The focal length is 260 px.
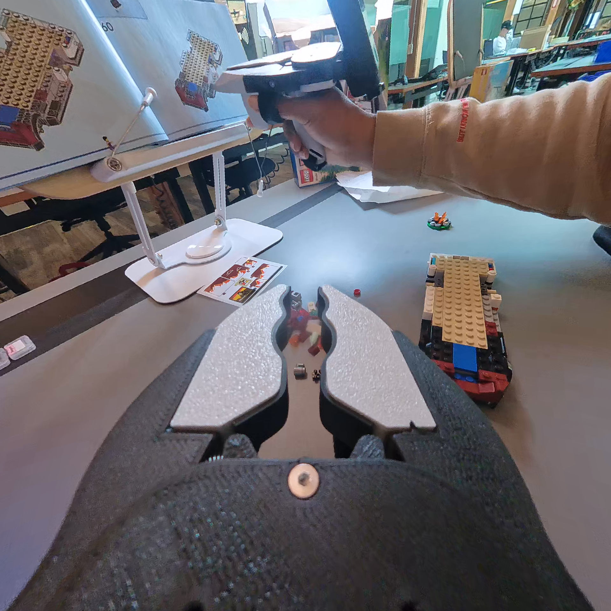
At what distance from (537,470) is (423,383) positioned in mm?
153

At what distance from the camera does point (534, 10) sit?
4552 mm

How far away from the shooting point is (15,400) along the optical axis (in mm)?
246

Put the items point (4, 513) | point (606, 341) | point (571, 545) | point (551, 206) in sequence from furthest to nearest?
point (551, 206) > point (606, 341) > point (4, 513) > point (571, 545)

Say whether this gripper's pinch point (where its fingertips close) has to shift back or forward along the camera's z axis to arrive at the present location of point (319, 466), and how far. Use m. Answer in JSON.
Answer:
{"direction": "back", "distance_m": 0.092}

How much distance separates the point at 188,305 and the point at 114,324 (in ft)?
0.294

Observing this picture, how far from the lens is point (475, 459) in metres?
0.058

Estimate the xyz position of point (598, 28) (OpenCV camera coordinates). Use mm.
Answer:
(4365, -4128, 3820)

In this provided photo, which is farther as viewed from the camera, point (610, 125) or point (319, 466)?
point (610, 125)

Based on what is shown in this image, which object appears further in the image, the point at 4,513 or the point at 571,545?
the point at 4,513

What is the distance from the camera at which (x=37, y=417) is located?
9.00 inches

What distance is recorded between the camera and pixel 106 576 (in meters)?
0.039

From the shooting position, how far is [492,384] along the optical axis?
176mm

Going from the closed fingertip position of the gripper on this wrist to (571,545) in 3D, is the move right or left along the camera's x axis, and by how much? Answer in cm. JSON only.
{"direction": "right", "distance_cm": 13.5}

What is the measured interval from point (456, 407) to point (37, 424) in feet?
1.062

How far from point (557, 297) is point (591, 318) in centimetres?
3.2

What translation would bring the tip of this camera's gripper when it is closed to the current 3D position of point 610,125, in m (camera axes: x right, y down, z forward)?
(0.255, -0.141, 0.069)

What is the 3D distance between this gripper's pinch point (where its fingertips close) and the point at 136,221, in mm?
299

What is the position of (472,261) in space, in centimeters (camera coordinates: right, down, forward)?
(18.4, -4.9, 28.3)

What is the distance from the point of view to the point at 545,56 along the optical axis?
461.4 cm

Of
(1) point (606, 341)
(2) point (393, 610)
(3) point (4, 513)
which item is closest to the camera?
(2) point (393, 610)

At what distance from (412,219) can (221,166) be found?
0.314m

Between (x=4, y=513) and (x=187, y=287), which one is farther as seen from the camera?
(x=187, y=287)

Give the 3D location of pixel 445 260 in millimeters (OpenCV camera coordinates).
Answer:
(159, -51, 292)

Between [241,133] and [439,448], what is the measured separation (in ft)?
1.344

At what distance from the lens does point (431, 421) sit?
0.065m

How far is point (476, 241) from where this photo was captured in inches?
13.83
